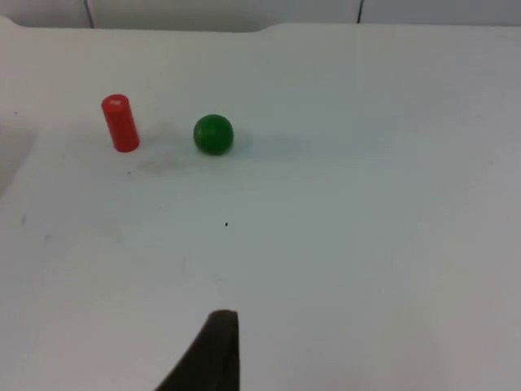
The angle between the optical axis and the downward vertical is 42 deg.
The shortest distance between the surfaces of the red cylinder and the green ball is 66 mm.
